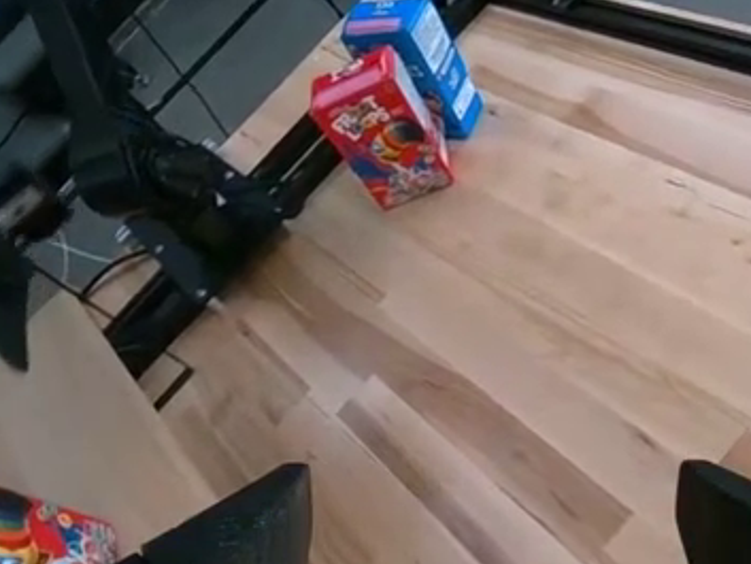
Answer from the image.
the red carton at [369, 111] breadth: 7.9 centimeters.
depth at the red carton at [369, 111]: 54.8 centimeters.
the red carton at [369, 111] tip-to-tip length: 12.6 centimeters.
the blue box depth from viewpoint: 54.5 centimeters.
